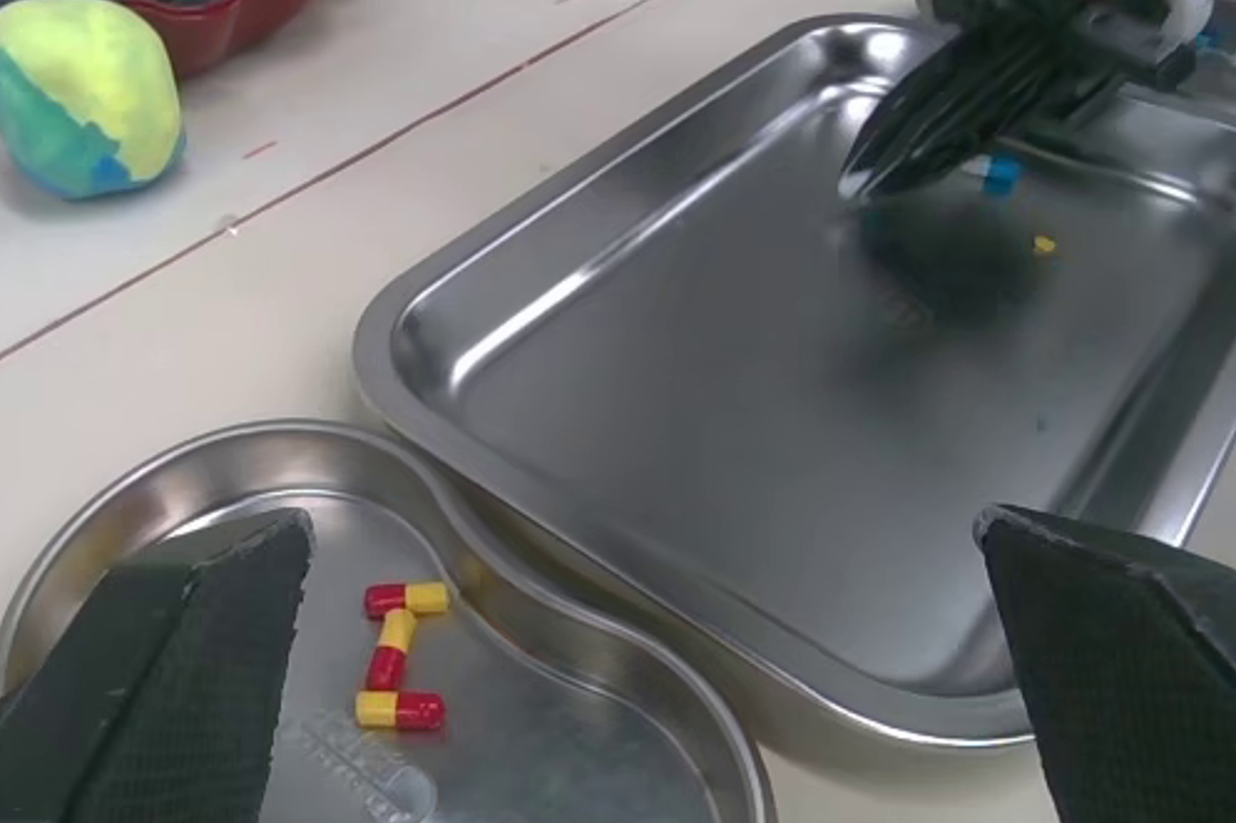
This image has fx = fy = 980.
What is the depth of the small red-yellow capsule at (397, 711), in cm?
21.4
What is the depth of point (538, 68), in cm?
42.2
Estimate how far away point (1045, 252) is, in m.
0.333
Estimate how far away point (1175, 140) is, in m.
0.360
